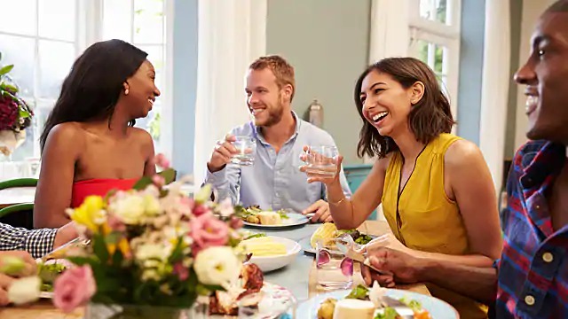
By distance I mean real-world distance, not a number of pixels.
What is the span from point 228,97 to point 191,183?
1.87 ft

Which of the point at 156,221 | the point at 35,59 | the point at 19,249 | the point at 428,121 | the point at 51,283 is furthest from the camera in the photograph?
the point at 35,59

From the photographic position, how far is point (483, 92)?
5625 mm

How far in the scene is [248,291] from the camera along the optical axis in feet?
3.22

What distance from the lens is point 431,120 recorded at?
1.67 metres

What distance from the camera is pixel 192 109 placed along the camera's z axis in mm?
3262

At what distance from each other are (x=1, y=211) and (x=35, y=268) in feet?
2.55

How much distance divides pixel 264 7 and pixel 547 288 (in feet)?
8.45

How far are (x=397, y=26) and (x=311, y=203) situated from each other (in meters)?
2.32

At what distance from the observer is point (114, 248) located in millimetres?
622

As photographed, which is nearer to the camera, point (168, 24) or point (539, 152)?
point (539, 152)

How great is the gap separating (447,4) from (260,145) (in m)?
4.00

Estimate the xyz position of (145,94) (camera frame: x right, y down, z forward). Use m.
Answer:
(-0.49, -0.23, 1.89)

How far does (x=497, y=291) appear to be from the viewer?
1.24 m

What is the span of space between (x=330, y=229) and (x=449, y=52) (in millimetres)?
4739

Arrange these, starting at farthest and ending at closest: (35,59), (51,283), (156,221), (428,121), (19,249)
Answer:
1. (35,59)
2. (428,121)
3. (19,249)
4. (51,283)
5. (156,221)

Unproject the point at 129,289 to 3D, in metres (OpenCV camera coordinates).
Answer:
(-0.18, 0.15, 0.63)

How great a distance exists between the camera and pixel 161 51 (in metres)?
3.40

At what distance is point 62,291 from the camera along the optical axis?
1.83ft

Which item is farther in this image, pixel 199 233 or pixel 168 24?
pixel 168 24

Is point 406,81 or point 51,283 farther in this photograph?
point 406,81

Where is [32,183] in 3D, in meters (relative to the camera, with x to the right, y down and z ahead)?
(-1.06, 0.10, 2.27)

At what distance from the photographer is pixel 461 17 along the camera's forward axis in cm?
586
